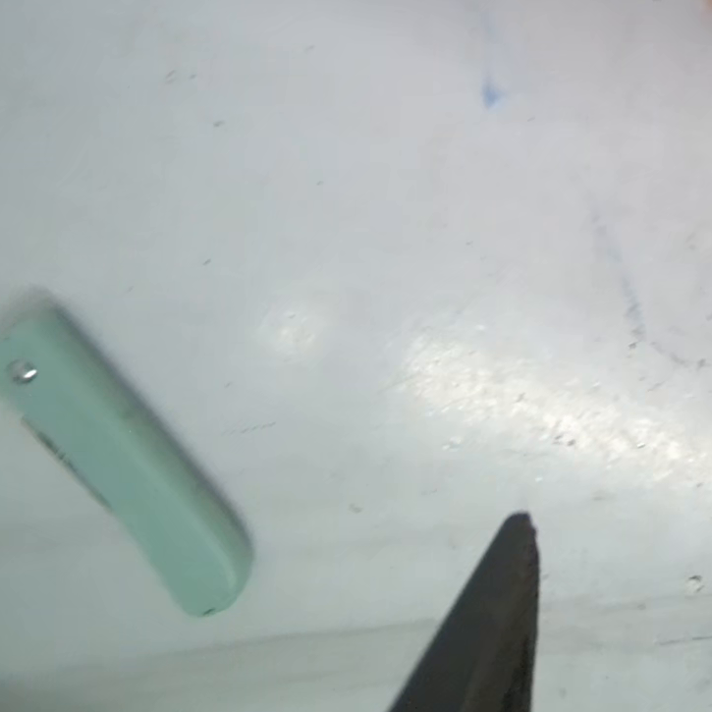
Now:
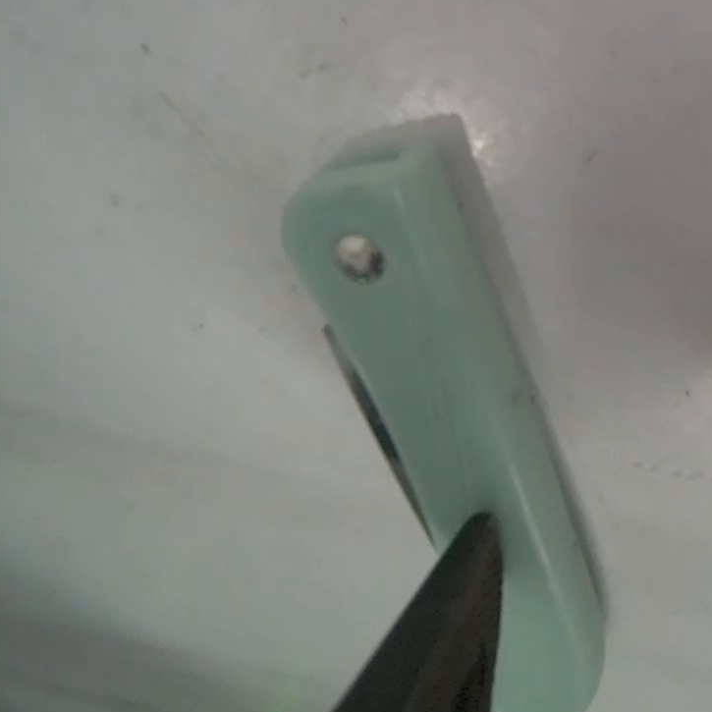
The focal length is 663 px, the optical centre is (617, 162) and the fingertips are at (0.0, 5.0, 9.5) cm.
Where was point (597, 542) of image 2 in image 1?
[221, 487]
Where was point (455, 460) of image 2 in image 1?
[113, 463]
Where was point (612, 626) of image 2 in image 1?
[253, 540]
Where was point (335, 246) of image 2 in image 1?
[10, 370]
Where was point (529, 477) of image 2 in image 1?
[154, 459]
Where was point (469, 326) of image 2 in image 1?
[91, 386]
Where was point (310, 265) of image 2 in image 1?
out of view
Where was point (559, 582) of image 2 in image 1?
[196, 517]
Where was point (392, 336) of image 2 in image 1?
[50, 405]
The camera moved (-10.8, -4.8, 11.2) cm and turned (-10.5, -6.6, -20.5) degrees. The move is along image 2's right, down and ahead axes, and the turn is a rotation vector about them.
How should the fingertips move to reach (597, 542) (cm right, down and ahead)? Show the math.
Match in image 1: (221, 487)
Lens distortion: small
Corrected for the turn = (221, 487) rotated by (10.5, 6.6, 20.5) degrees = (276, 209)
Shift in y = 209 - 542 = -333 px
Pixels from centre = 209 - 162 = 47 px
Depth = (focal length · move down - pixels from centre · move ahead) / shift = (663 · (-4.8) - 47 · 11.2) / (-333) = (-3182.4 - 526.4) / (-333) = -3708.8 / (-333) = 11.1 cm
Right of the camera ≈ -0.3 cm
Down from the camera ≈ 6.0 cm
From the fingertips = (right, down, depth) - fingertips = (-0.3, 6.0, 11.1) - (0.0, 5.0, 9.5) = (-0.3, 1.0, 1.6) cm
Would closing now pinch that exact spot? maybe
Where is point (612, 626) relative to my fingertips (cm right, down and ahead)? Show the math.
Match in image 1: (253, 540)
Lens distortion: small
Corrected for the turn = (253, 540) rotated by (10.5, 6.6, 20.5) degrees = (290, 262)
Shift in y = 262 - 626 = -364 px
Pixels from centre = 262 - 162 = 100 px
Depth = (focal length · move down - pixels from centre · move ahead) / shift = (663 · (-4.8) - 100 · 11.2) / (-364) = (-3182.4 - 1120) / (-364) = -4302.4 / (-364) = 11.8 cm
Right of the camera ≈ -0.1 cm
Down from the camera ≈ 7.7 cm
From the fingertips = (right, down, depth) - fingertips = (-0.1, 7.7, 11.8) - (0.0, 5.0, 9.5) = (-0.1, 2.7, 2.3) cm
Would closing now pinch that exact spot? no
